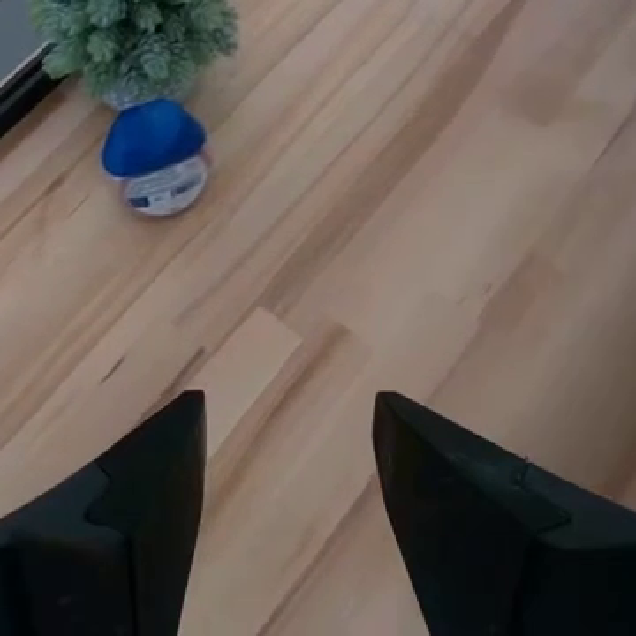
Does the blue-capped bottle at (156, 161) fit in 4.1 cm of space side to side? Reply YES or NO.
NO.

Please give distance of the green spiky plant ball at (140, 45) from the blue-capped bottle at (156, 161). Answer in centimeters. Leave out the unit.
7.8

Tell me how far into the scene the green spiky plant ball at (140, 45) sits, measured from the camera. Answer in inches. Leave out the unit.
14.7

